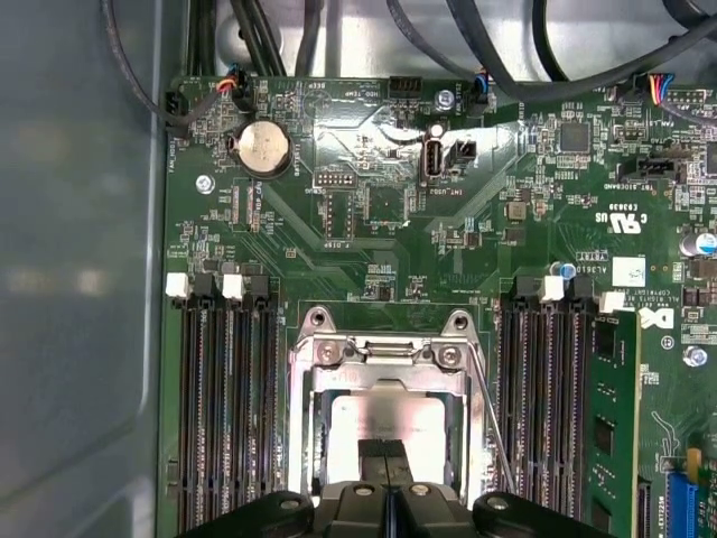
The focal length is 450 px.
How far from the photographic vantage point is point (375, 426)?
6.55 inches

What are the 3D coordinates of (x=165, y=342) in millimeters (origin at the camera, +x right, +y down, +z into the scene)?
(-75, 27, 174)

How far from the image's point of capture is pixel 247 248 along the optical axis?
0.177m

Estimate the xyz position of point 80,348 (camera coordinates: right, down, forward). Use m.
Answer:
(-0.082, 0.022, 0.131)

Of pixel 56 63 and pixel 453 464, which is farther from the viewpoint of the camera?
pixel 453 464

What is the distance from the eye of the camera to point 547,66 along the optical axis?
181 millimetres

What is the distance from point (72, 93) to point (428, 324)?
139 millimetres

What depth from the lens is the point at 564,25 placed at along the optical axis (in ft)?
0.621

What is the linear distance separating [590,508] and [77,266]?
0.193m

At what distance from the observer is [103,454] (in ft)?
0.474

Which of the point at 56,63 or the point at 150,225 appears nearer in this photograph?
the point at 56,63

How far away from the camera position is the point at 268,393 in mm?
174

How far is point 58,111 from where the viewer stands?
119 mm

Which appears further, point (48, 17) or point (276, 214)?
point (276, 214)

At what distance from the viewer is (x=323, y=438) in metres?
0.172

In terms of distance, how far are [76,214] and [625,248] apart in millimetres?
193

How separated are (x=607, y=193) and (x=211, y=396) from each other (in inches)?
6.91

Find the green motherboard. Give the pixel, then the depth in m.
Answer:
[370,224], 0.176 m
